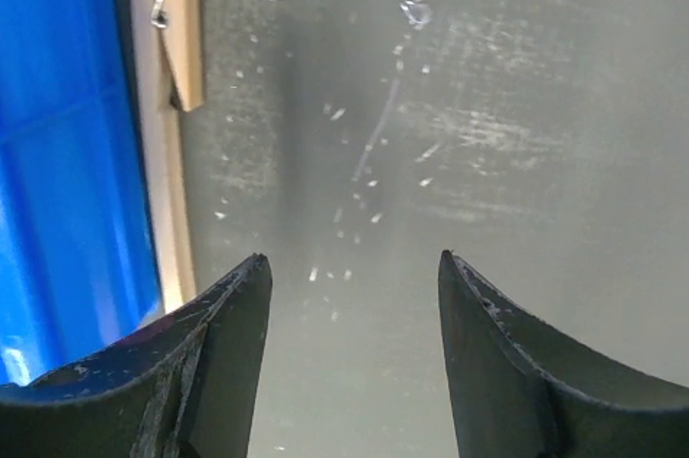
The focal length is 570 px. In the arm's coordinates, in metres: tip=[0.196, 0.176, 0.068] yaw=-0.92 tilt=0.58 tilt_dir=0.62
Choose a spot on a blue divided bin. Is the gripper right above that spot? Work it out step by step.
Blue divided bin: at (12, 20)
Spot straight below the gripper: (354, 199)
Error right in the image ≈ -0.079 m
Error up in the image ≈ 0.063 m
Image right, in the arm's axes = (cos(yaw), sin(yaw)) = (cos(-0.92), sin(-0.92)) = (0.606, -0.796)
Image up, in the arm's axes = (-sin(yaw), cos(yaw)) = (0.796, 0.606)
Move = error right × image right + error up × image up = -0.079 × (0.606, -0.796) + 0.063 × (0.796, 0.606) = (0.002, 0.101) m
Target = tip + move = (0.196, 0.176) + (0.002, 0.101) = (0.198, 0.277) m
Distance to move = √(0.002² + 0.101²) = 0.101 m
Lined up (within 0.02 m)? 0.101 ≥ 0.02, so no
